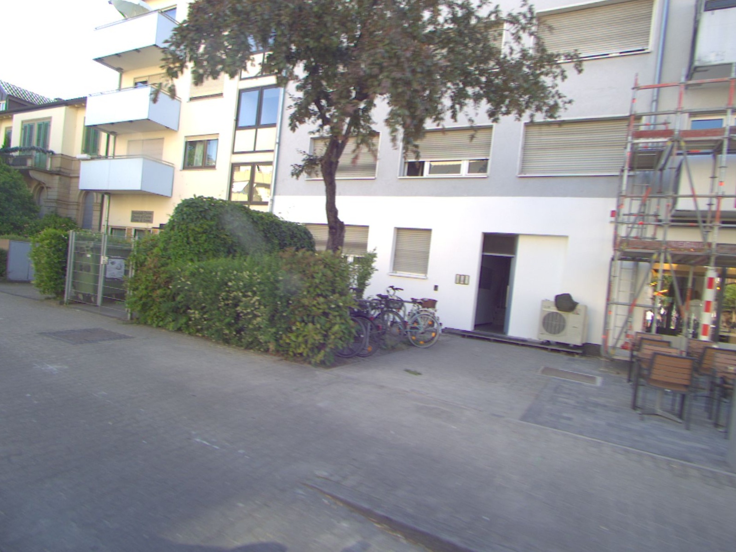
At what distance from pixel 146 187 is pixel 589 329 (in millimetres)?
16096

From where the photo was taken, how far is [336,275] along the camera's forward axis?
6.73 m

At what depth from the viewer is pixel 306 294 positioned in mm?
6561

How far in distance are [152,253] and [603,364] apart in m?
9.54

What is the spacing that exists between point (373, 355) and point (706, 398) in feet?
18.0

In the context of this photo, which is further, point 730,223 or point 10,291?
point 10,291

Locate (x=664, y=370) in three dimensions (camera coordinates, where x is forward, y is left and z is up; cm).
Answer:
(569, -359, -112)

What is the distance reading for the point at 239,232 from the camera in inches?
359

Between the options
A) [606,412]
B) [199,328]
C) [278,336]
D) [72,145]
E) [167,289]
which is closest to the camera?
[606,412]

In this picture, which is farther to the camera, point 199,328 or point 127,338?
point 199,328

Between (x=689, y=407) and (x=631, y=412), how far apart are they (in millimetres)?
1389

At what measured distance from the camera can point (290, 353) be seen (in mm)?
6737

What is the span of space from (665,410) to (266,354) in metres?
5.65

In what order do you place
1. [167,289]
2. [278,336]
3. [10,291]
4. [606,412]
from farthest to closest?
1. [10,291]
2. [167,289]
3. [278,336]
4. [606,412]

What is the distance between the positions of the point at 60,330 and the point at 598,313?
11.3 meters

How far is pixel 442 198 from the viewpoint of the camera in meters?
13.3

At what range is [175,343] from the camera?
6932mm

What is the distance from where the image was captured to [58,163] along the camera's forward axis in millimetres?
21626

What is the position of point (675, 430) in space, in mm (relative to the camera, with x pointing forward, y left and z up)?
(5476, -3591, -1749)

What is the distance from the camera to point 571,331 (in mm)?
10977

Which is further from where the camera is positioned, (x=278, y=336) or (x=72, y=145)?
(x=72, y=145)

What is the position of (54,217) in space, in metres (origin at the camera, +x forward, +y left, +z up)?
(18.84, 13.42, 2.41)

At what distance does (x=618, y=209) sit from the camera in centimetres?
989
